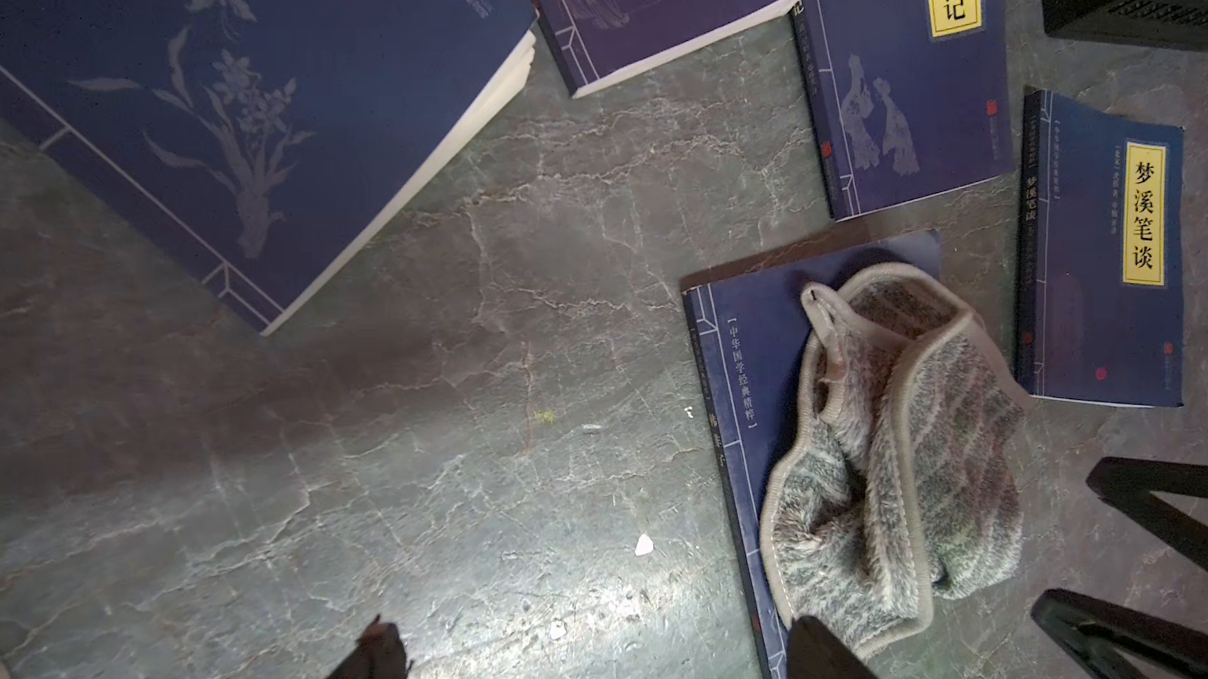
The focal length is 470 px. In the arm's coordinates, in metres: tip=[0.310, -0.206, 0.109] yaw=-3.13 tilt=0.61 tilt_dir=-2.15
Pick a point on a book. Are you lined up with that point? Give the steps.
Book: pixel (1101, 175)
Spot straight below the gripper: (506, 520)
Gap right in the picture: about 0.402 m
Gap up in the picture: about 0.185 m
Picture right, in the arm's axes = (cos(yaw), sin(yaw)) = (cos(-3.13), sin(-3.13)) = (-1.000, -0.012)
Picture up, in the arm's axes = (-sin(yaw), cos(yaw)) = (0.012, -1.000)
Move = gap right * picture right + gap up * picture up = 0.402 * (-1.000, -0.012) + 0.185 * (0.012, -1.000) = (-0.400, -0.190) m
Target = tip + move = (0.310, -0.206) + (-0.400, -0.190) = (-0.090, -0.396) m
Length of the move = sqrt((-0.400)^2 + (-0.190)^2) = 0.443 m
Lined up (within 0.02 m)? 0.443 >= 0.02, so no
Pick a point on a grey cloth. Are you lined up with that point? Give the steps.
Grey cloth: pixel (892, 506)
Spot straight below the gripper: (506, 520)
Gap right in the picture: about 0.163 m
Gap up in the picture: about 0.000 m
Picture right, in the arm's axes = (cos(yaw), sin(yaw)) = (cos(-3.13), sin(-3.13)) = (-1.000, -0.012)
Picture up, in the arm's axes = (-sin(yaw), cos(yaw)) = (0.012, -1.000)
Move = gap right * picture right + gap up * picture up = 0.163 * (-1.000, -0.012) + 0.000 * (0.012, -1.000) = (-0.163, -0.002) m
Target = tip + move = (0.310, -0.206) + (-0.163, -0.002) = (0.147, -0.208) m
Length of the move = sqrt((-0.163)^2 + (-0.002)^2) = 0.163 m
Lined up (within 0.02 m)? 0.163 >= 0.02, so no
